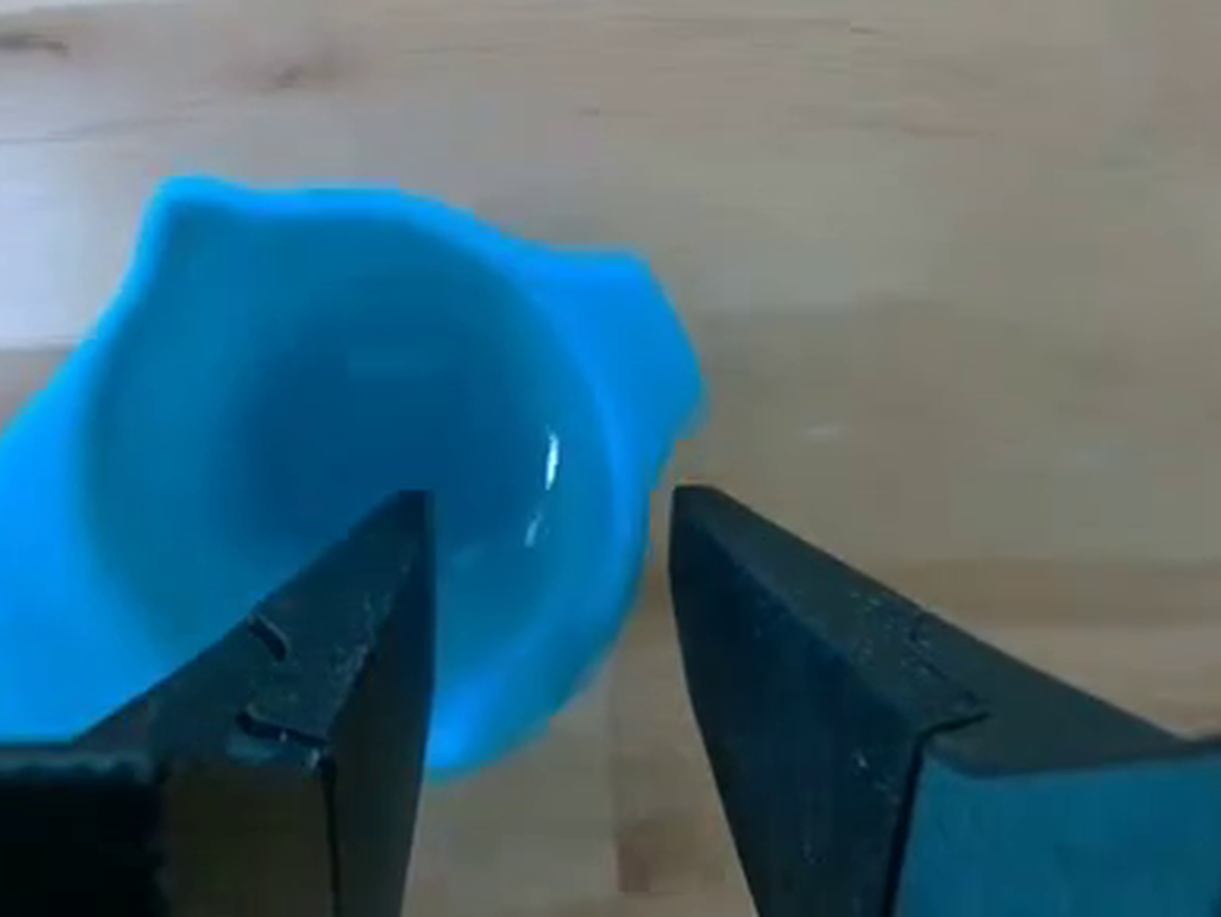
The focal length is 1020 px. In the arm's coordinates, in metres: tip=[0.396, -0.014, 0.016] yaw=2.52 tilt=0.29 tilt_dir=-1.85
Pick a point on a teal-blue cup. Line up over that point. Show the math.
Teal-blue cup: pixel (340, 466)
Where the gripper would land: (571, 479)
Gap right in the picture ≈ -0.030 m
Gap up in the picture ≈ 0.003 m
Picture right, in the arm's axes = (cos(yaw), sin(yaw)) = (cos(2.52), sin(2.52)) = (-0.813, 0.582)
Picture up, in the arm's axes = (-sin(yaw), cos(yaw)) = (-0.582, -0.813)
Move = gap right * picture right + gap up * picture up = -0.030 * (-0.813, 0.582) + 0.003 * (-0.582, -0.813) = (0.023, -0.020) m
Goal = tip + move = (0.396, -0.014) + (0.023, -0.020) = (0.419, -0.034) m
Distance to move = sqrt(0.023^2 + (-0.020)^2) = 0.030 m
Lined up already (within 0.02 m)? 0.030 >= 0.02, so no
